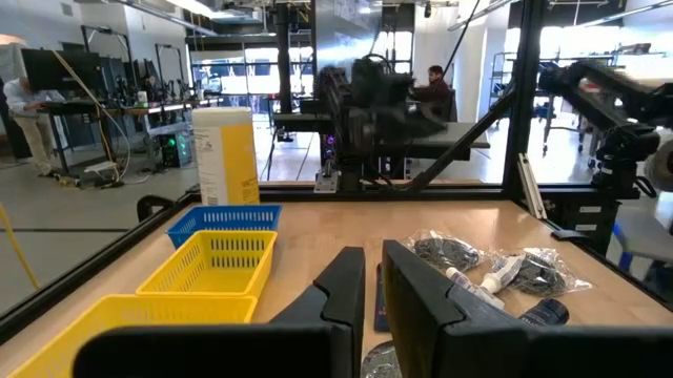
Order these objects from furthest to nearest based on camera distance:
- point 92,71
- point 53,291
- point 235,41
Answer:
point 235,41 → point 92,71 → point 53,291

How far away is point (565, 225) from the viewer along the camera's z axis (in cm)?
73.4

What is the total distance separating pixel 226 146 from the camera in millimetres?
591

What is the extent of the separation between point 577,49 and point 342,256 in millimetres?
4765

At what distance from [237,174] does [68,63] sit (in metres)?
3.855

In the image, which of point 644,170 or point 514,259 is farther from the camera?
point 644,170

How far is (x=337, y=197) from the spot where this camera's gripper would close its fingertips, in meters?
0.638

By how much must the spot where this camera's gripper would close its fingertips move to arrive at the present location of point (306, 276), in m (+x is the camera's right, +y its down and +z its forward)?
(-0.054, 0.092, 0.342)

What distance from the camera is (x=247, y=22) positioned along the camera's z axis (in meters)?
4.216

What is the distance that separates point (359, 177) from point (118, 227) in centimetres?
246.9

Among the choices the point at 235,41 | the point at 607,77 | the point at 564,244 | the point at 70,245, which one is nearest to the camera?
the point at 564,244

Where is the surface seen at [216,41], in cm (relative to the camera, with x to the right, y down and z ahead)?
(-153.4, -189.2, 421.3)

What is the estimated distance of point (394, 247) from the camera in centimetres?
9.8

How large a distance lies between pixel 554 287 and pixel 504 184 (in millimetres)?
366

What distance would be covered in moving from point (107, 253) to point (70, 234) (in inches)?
99.47

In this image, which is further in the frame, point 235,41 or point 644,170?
point 235,41

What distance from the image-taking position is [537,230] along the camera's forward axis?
0.582 metres

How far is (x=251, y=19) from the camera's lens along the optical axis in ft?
13.731

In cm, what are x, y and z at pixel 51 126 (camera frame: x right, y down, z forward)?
(-296.8, -68.8, 346.6)

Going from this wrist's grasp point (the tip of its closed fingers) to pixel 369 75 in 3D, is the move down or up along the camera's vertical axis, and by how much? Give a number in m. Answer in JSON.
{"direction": "up", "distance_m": 0.222}

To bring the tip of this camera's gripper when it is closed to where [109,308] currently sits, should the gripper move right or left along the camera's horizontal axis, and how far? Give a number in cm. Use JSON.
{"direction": "left", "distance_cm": 22.1}

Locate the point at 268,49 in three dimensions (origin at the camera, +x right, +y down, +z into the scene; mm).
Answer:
(-855, -1738, 4109)

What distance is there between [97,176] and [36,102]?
880mm

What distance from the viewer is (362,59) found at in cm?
59.0

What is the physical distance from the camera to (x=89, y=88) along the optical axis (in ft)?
11.278

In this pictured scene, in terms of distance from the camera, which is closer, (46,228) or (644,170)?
(644,170)

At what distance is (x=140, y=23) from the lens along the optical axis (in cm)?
402.2
